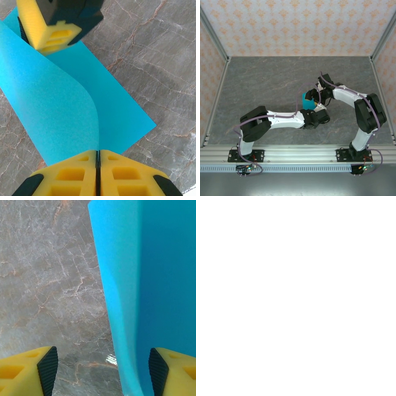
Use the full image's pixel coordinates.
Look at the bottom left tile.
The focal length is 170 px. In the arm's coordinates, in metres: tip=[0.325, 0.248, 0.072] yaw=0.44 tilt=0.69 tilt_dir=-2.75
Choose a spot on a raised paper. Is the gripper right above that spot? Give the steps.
Raised paper: pixel (179, 274)
Spot straight below the gripper: (147, 313)
Gap right in the image ≈ 0.017 m
Gap up in the image ≈ 0.035 m
Image right, in the arm's axes = (cos(yaw), sin(yaw)) = (cos(0.44), sin(0.44)) = (0.905, 0.426)
Image up, in the arm's axes = (-sin(yaw), cos(yaw)) = (-0.426, 0.905)
Move = gap right × image right + gap up × image up = 0.017 × (0.905, 0.426) + 0.035 × (-0.426, 0.905) = (0.000, 0.039) m
New position = tip + move = (0.325, 0.248) + (0.000, 0.039) = (0.325, 0.287) m
Length of the move = √(0.000² + 0.039²) = 0.039 m
Lined up (within 0.02 m)? 0.039 ≥ 0.02, so no
